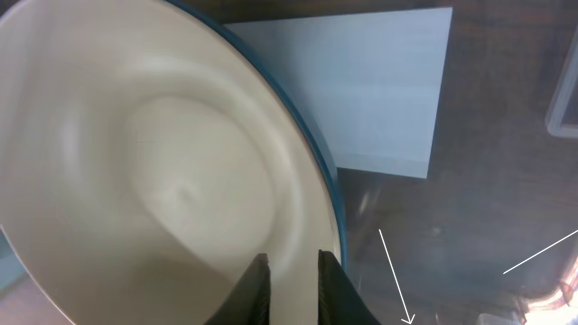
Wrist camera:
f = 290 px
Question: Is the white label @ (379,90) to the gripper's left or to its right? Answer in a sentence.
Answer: I'm going with right.

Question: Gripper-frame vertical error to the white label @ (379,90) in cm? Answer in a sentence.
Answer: I'd say 4.5 cm up.

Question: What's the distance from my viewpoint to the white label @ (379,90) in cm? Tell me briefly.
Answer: Estimated at 13.3 cm.

